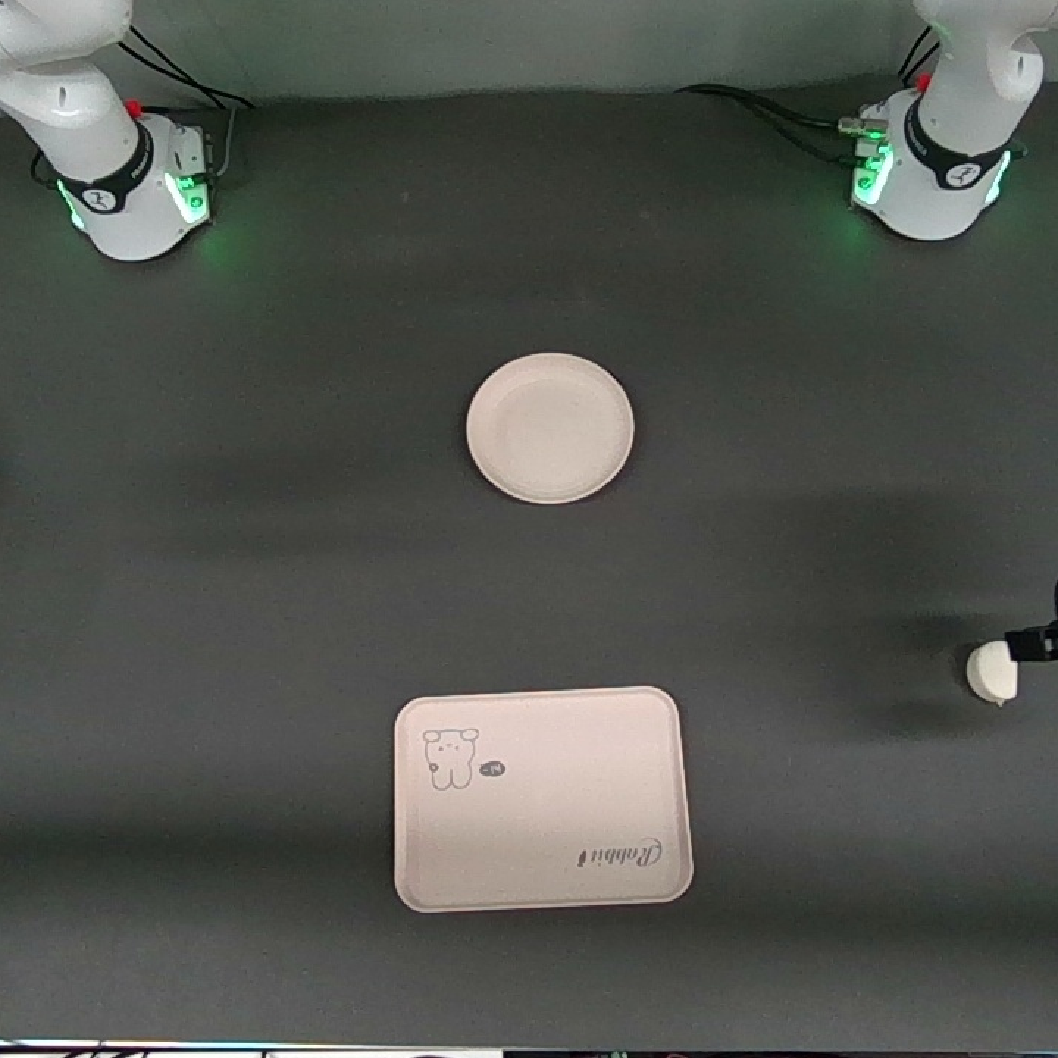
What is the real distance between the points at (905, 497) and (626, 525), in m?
0.322
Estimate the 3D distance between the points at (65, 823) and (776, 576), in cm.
81.6
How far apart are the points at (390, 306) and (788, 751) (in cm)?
71.8
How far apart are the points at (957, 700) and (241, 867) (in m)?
0.774
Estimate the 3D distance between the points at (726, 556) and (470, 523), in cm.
29.6
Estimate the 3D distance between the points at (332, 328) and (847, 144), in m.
0.719
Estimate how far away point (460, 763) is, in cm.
102.2
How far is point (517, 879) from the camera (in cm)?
97.8
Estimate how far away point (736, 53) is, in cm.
129.7
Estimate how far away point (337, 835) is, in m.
1.003
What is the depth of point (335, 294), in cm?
123.9
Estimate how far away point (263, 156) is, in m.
1.319
